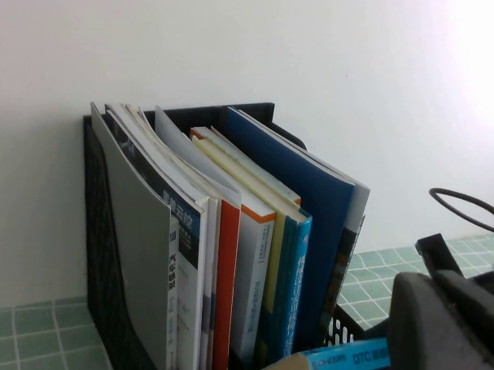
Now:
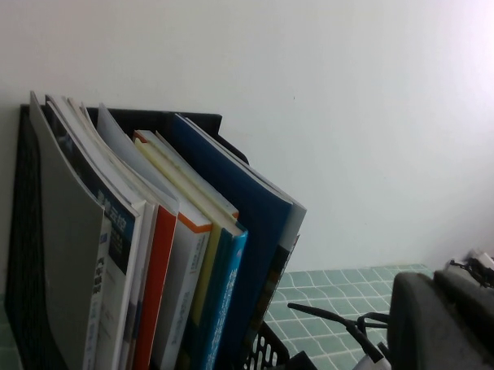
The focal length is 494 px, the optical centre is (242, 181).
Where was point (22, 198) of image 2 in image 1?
[94, 203]
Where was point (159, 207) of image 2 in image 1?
[222, 201]
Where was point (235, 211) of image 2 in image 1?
[297, 198]
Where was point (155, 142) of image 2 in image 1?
[212, 138]
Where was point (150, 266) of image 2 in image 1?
[219, 259]
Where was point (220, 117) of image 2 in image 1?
[272, 105]
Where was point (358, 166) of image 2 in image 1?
[421, 138]
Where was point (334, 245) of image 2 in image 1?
[402, 221]
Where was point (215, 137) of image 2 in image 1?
[270, 125]
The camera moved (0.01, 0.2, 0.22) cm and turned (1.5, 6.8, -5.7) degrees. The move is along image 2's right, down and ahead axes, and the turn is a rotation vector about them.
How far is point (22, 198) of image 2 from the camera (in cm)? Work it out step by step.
Same point in image 1: (94, 203)
Lens distortion: small
Without the rotation = (94, 203) rotated by (-1.5, -6.8, 5.7) degrees = (25, 199)
Parallax in x = 25 - 22 = 3 px, too small to triangulate
Estimated depth ≈ 54.0 cm
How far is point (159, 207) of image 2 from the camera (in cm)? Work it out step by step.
Same point in image 1: (222, 201)
Lens distortion: small
Without the rotation = (222, 201) rotated by (-1.5, -6.8, 5.7) degrees = (160, 209)
Parallax in y = 209 - 207 = 2 px, too small to triangulate
Estimated depth ≈ 37.6 cm
